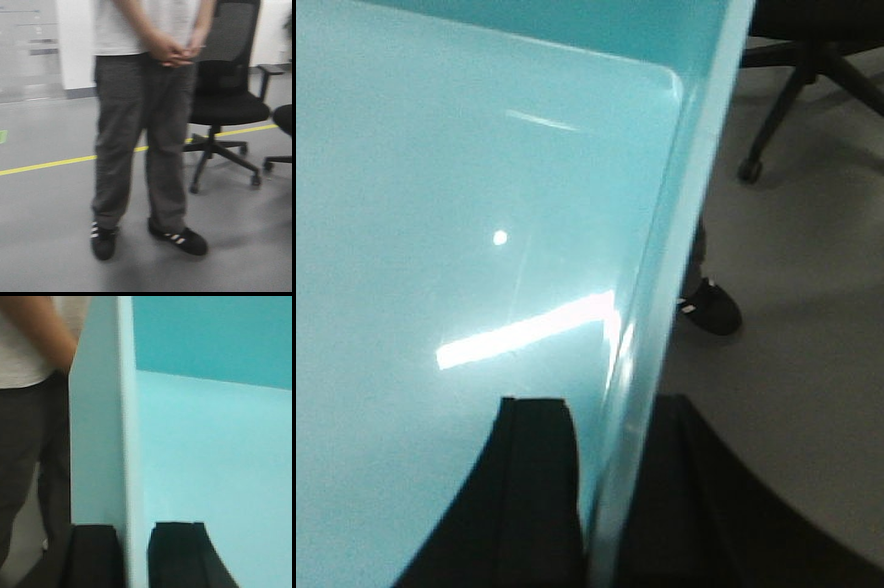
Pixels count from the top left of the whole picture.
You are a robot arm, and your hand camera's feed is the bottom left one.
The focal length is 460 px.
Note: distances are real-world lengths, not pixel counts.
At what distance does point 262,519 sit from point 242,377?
82mm

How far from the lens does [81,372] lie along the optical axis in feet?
0.710

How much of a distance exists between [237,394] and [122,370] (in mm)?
154

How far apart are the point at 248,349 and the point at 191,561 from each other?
0.178 meters

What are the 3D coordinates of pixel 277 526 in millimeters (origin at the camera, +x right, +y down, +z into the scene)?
(68, 44, 245)

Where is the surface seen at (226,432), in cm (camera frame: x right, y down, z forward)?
(4.5, -0.5, 25.8)

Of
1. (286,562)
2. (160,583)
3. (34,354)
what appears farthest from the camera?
(34,354)

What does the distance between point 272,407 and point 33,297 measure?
417 millimetres

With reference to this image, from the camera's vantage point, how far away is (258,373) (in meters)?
0.266

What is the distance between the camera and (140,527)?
108 millimetres

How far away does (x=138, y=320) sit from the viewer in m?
0.229

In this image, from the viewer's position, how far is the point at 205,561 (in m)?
0.095

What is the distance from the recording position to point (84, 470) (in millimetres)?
210

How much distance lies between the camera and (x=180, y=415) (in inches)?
10.04

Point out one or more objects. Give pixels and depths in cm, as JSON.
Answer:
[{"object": "blue bin", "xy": [275, 498], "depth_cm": 25.1}]

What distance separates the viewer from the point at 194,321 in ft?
0.727

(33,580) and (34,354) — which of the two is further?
(34,354)

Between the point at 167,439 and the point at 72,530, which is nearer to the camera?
the point at 72,530
